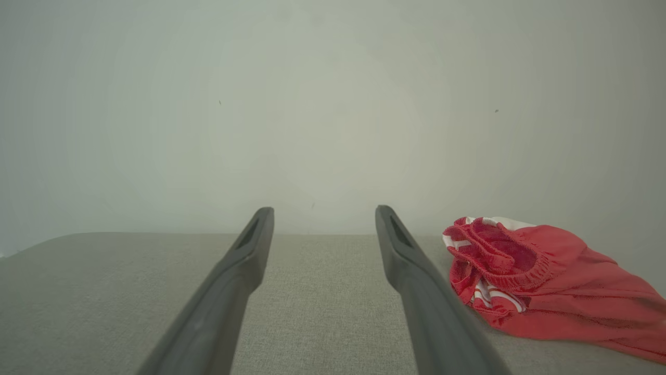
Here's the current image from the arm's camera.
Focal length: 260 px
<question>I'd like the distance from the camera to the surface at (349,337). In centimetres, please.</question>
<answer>~25.4 cm</answer>
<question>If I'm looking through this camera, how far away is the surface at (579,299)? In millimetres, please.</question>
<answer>~245 mm</answer>
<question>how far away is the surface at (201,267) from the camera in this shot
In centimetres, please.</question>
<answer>~37.6 cm</answer>
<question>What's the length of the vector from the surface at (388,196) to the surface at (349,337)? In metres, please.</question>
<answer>~0.390 m</answer>
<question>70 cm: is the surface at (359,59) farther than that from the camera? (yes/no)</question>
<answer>no</answer>
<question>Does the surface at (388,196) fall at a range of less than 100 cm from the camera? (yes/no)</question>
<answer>yes</answer>
